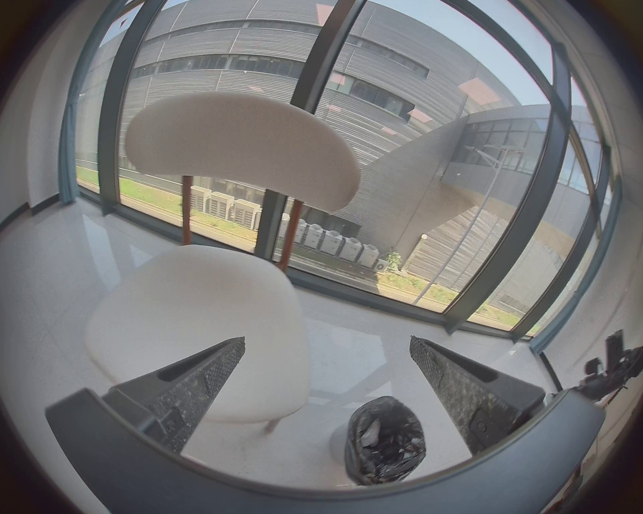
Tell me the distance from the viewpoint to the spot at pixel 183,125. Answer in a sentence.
The distance from the camera to the spot at pixel 183,125 is 20.6 centimetres.
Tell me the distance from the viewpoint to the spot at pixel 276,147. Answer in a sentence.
The distance from the camera to the spot at pixel 276,147 is 26.2 centimetres.
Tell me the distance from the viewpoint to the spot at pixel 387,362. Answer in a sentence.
The distance from the camera to the spot at pixel 387,362 is 79.8 centimetres.
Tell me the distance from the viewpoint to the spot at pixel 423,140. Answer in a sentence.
The distance from the camera to the spot at pixel 423,140 is 67.1 centimetres.
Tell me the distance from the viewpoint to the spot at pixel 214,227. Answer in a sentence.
The distance from the camera to the spot at pixel 214,227 is 93.1 centimetres.
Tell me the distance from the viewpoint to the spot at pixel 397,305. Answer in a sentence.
The distance from the camera to the spot at pixel 397,305 is 114.4 centimetres.
